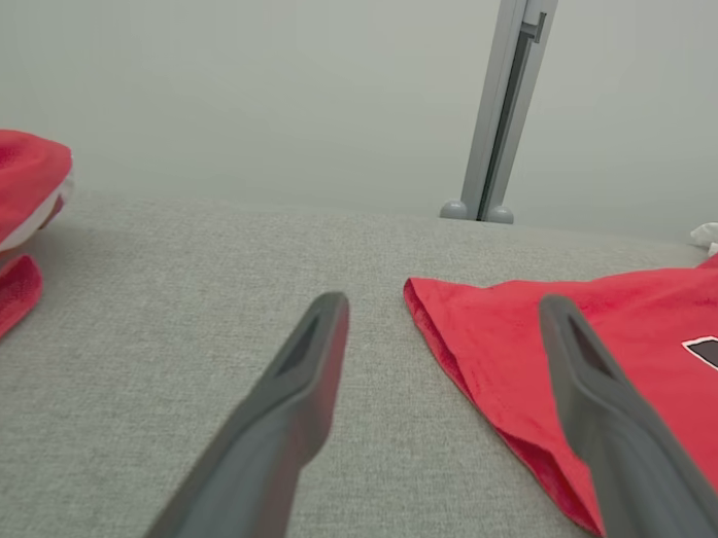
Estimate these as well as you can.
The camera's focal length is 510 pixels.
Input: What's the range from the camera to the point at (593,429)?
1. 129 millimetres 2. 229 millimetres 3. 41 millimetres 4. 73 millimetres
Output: 4. 73 millimetres
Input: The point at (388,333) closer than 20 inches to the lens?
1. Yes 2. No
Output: 1. Yes
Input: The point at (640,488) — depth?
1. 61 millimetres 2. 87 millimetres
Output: 1. 61 millimetres
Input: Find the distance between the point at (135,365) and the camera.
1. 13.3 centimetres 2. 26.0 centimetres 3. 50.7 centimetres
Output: 2. 26.0 centimetres
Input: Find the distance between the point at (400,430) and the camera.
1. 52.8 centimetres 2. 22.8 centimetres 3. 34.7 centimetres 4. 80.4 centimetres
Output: 2. 22.8 centimetres
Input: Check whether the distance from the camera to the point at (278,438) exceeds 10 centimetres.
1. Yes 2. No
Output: 2. No
